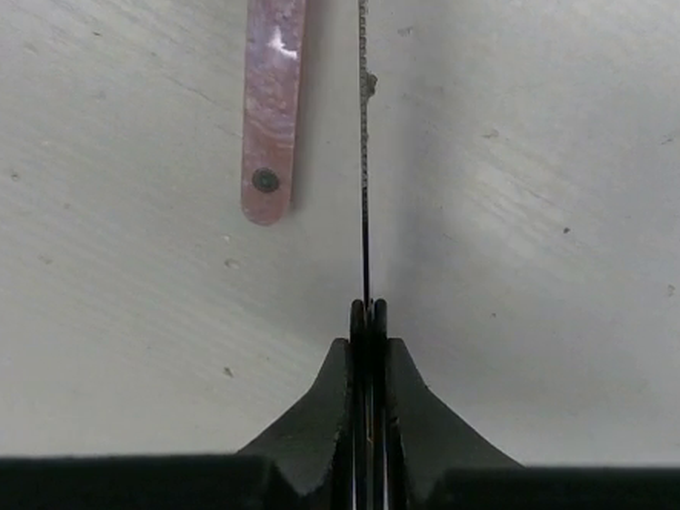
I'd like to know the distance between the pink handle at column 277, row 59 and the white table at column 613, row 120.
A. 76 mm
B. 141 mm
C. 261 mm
A
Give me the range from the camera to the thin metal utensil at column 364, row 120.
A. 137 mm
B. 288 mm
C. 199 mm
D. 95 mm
A
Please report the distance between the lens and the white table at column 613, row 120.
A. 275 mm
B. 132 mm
B
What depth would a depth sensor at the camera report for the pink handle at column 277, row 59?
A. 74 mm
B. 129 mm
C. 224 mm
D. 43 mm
B
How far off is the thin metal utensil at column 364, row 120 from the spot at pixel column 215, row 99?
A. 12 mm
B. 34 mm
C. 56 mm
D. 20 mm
B
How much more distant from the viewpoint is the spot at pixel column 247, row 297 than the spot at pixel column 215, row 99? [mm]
25 mm
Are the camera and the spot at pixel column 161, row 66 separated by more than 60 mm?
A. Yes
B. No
A
